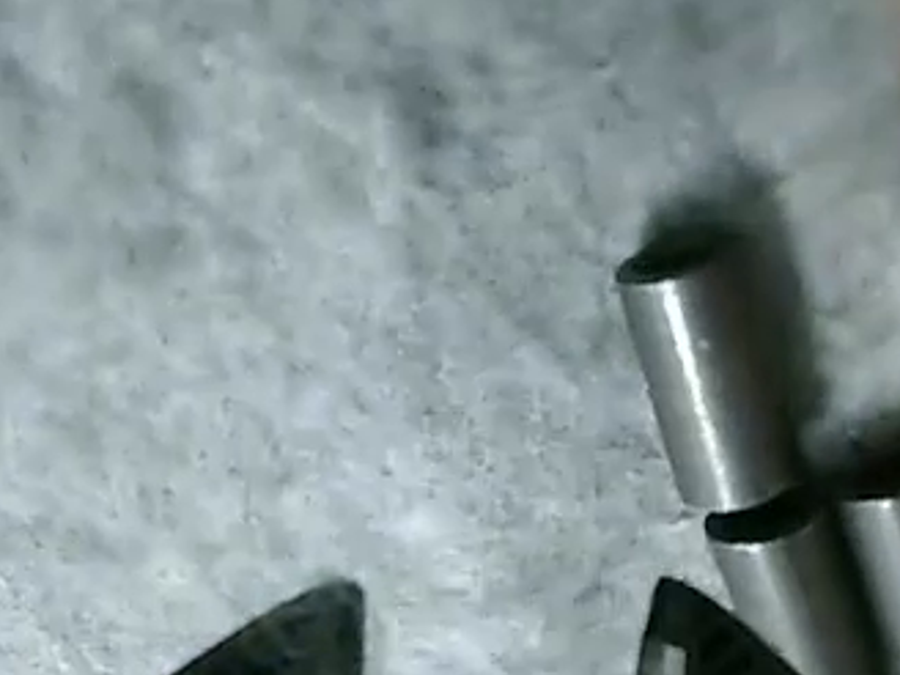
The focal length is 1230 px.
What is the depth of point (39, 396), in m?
0.197
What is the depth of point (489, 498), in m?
0.196
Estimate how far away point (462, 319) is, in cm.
18.4
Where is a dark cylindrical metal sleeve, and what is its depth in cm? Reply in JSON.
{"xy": [684, 300], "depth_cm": 16.6}
